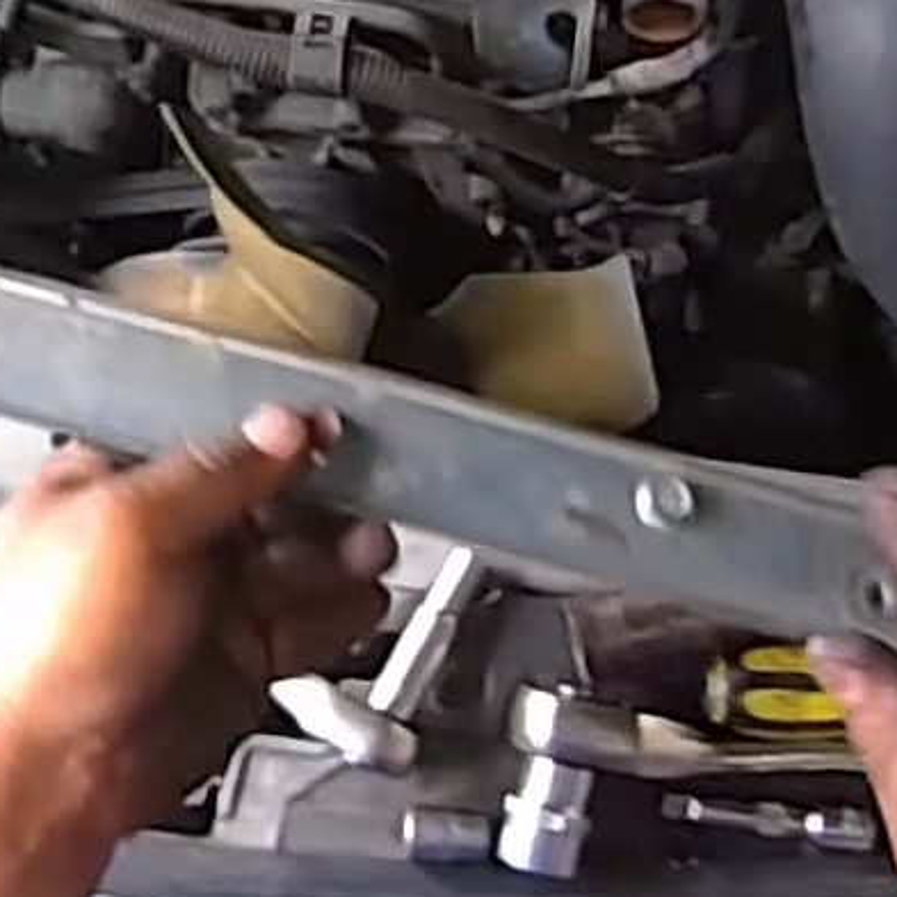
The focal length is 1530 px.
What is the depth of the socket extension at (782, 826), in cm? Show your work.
Edges: (662, 815), (877, 833)
True span ≈ 7.7 cm
Span in the image = √((877 − 662)² + (833 − 815)²) = 216 px
Depth = focal length × true span / span in the image = 1530 × 7.7 / 216 = 54.5 cm
